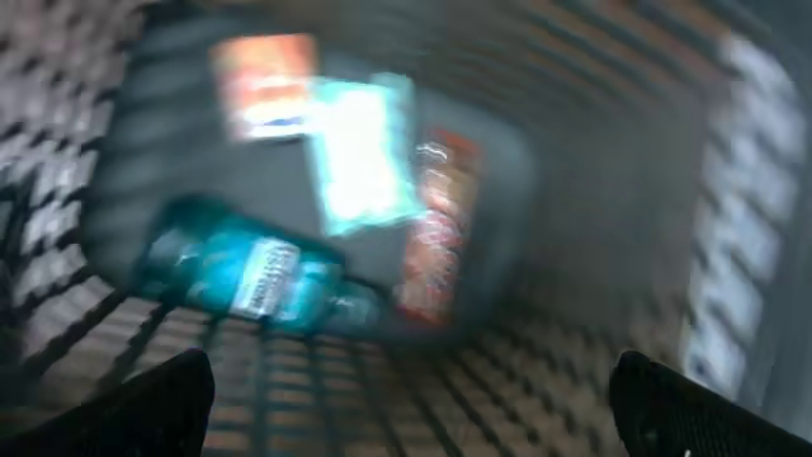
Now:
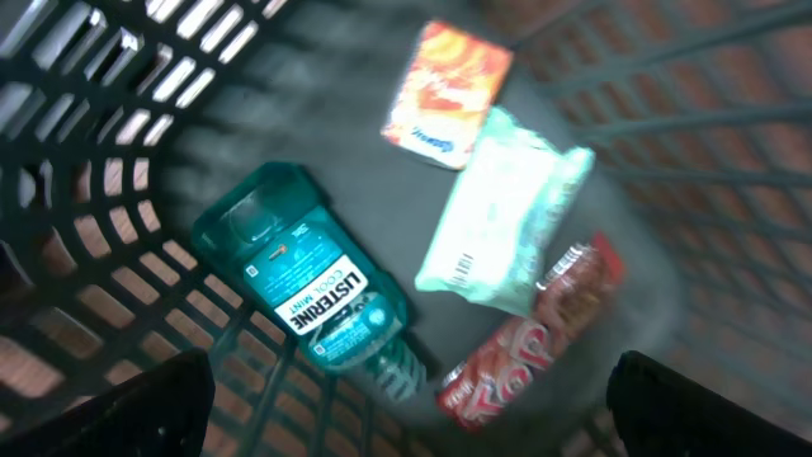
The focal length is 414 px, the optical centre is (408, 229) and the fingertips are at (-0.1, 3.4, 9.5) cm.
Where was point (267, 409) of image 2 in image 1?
[264, 384]
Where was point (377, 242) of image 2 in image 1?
[278, 219]
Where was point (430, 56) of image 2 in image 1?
[236, 65]
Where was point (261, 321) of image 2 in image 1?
[229, 323]
